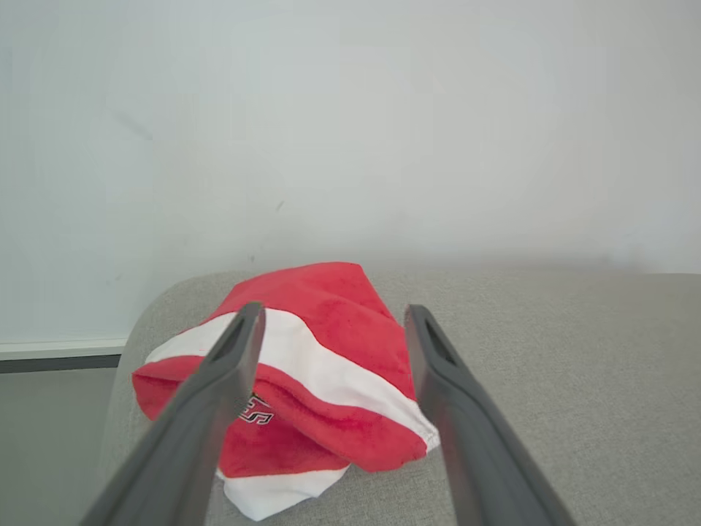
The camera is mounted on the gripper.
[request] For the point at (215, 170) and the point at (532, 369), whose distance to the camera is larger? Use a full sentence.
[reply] Ranking the point at (215, 170) and the point at (532, 369) by depth, the farther comes out as the point at (215, 170).
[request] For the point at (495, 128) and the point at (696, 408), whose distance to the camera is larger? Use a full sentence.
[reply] Ranking the point at (495, 128) and the point at (696, 408) by depth, the farther comes out as the point at (495, 128).
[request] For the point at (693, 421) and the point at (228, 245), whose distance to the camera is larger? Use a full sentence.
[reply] Ranking the point at (693, 421) and the point at (228, 245) by depth, the farther comes out as the point at (228, 245).
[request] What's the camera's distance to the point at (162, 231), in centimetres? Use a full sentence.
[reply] In camera coordinates, the point at (162, 231) has a depth of 44.8 centimeters.
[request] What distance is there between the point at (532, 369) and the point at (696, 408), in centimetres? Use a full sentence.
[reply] The estimated distance from the point at (696, 408) to the point at (532, 369) is 18.0 centimeters.
